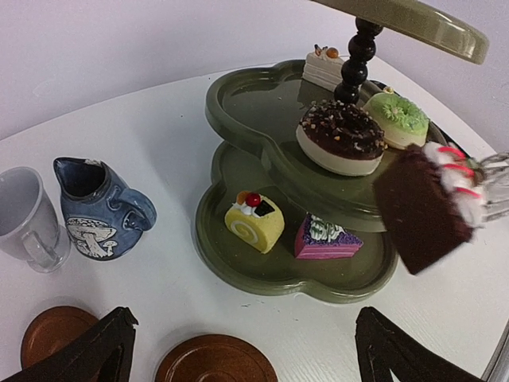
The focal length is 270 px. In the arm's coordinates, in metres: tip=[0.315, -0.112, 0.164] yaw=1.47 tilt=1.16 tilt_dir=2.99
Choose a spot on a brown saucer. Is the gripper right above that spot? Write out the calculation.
Brown saucer: pixel (211, 357)
Where the gripper would land: (227, 359)
Error right in the image ≈ -0.015 m
Error up in the image ≈ 0.000 m
Image right, in the arm's axes = (cos(yaw), sin(yaw)) = (cos(1.47), sin(1.47)) = (0.101, 0.995)
Image up, in the arm's axes = (-sin(yaw), cos(yaw)) = (-0.995, 0.101)
Move = error right × image right + error up × image up = -0.015 × (0.101, 0.995) + 0.000 × (-0.995, 0.101) = (-0.002, -0.015) m
Target = tip + move = (0.315, -0.112) + (-0.002, -0.015) = (0.313, -0.127) m
Distance to move = √((-0.002)² + (-0.015)²) = 0.015 m
Lined up (within 0.02 m)? 0.015 < 0.02, so yes
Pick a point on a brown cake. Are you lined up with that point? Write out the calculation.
Brown cake: pixel (430, 199)
Where the gripper would land: (227, 359)
Error right in the image ≈ 0.066 m
Error up in the image ≈ 0.033 m
Image right, in the arm's axes = (cos(yaw), sin(yaw)) = (cos(1.47), sin(1.47)) = (0.101, 0.995)
Image up, in the arm's axes = (-sin(yaw), cos(yaw)) = (-0.995, 0.101)
Move = error right × image right + error up × image up = 0.066 × (0.101, 0.995) + 0.033 × (-0.995, 0.101) = (-0.026, 0.069) m
Target = tip + move = (0.315, -0.112) + (-0.026, 0.069) = (0.289, -0.043) m
Distance to move = √((-0.026)² + 0.069²) = 0.074 m
Lined up (within 0.02 m)? 0.074 ≥ 0.02, so no
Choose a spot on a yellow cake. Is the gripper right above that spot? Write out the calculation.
Yellow cake: pixel (255, 219)
Where the gripper would land: (227, 359)
Error right in the image ≈ 0.020 m
Error up in the image ≈ 0.126 m
Image right, in the arm's axes = (cos(yaw), sin(yaw)) = (cos(1.47), sin(1.47)) = (0.101, 0.995)
Image up, in the arm's axes = (-sin(yaw), cos(yaw)) = (-0.995, 0.101)
Move = error right × image right + error up × image up = 0.020 × (0.101, 0.995) + 0.126 × (-0.995, 0.101) = (-0.123, 0.033) m
Target = tip + move = (0.315, -0.112) + (-0.123, 0.033) = (0.192, -0.079) m
Distance to move = √((-0.123)² + 0.033²) = 0.127 m
Lined up (within 0.02 m)? 0.127 ≥ 0.02, so no
